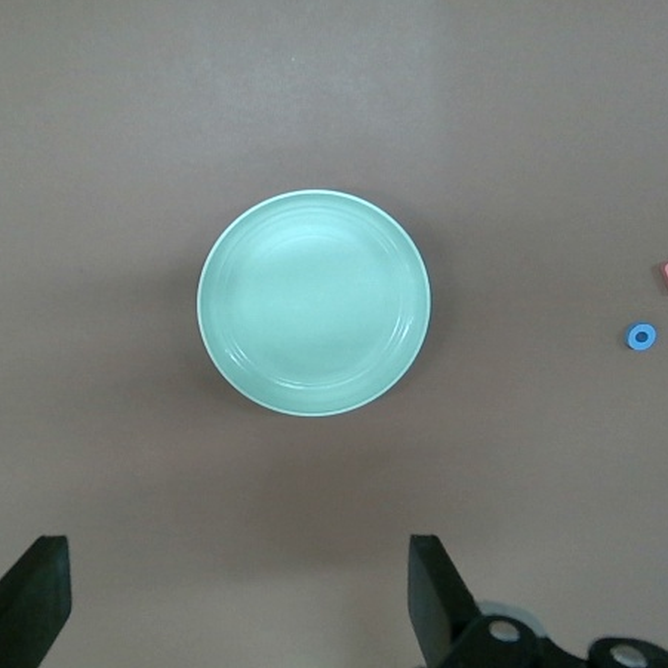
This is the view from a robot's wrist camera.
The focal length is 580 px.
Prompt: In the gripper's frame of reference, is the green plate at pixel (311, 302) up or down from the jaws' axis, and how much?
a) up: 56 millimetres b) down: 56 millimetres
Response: a

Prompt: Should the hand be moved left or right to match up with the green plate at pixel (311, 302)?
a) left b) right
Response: b

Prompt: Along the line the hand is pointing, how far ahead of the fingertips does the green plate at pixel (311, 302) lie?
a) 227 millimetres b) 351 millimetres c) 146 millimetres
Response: b

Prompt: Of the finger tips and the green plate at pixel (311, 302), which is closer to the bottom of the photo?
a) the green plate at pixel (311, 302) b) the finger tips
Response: b

